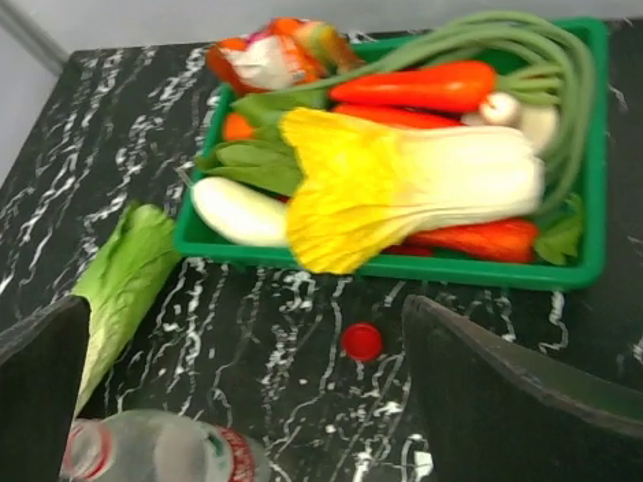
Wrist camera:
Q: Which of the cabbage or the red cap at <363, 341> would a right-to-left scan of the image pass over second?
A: the cabbage
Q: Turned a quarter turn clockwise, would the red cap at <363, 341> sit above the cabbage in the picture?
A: no
